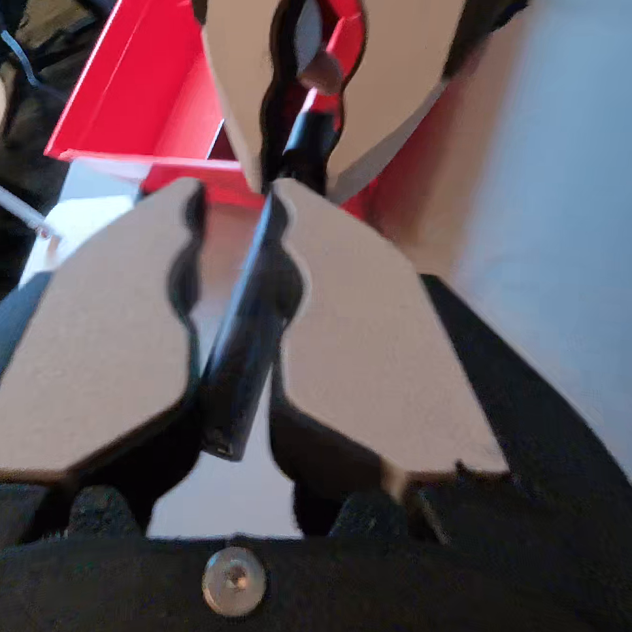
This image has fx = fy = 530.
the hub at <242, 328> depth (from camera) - 5 in
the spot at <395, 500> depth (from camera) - 3 in
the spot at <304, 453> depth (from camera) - 3 in
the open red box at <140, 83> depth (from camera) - 19 in
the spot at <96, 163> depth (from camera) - 16 in
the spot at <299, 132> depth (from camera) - 7 in
